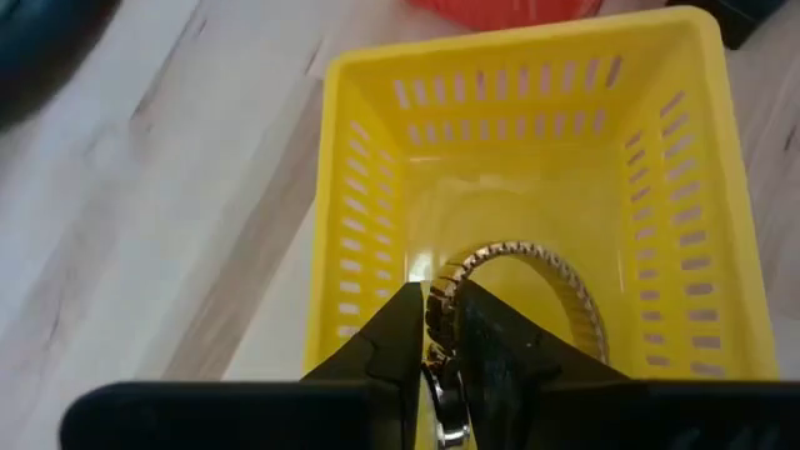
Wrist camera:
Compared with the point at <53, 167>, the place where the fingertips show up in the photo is lower.
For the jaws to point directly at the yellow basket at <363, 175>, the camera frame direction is up.
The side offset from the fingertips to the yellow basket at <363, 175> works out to 2.4 cm to the left.
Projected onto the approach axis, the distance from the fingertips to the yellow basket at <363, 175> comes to 4.5 cm.
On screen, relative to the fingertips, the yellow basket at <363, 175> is higher.
